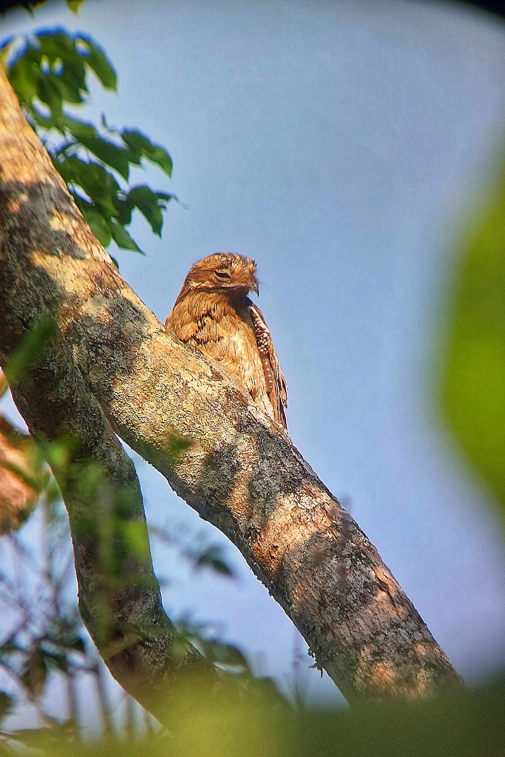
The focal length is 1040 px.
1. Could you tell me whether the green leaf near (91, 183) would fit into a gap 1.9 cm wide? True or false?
false
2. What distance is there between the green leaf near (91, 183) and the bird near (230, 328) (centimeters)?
In the real scene, the green leaf near (91, 183) and the bird near (230, 328) are separated by 34.8 cm, point to point.
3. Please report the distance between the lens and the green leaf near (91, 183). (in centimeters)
The distance between the lens and the green leaf near (91, 183) is 108.1 cm.
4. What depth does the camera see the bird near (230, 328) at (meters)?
The bird near (230, 328) is at a depth of 1.369 m.
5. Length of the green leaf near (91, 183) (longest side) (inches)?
The overall length of the green leaf near (91, 183) works out to 3.3 in.
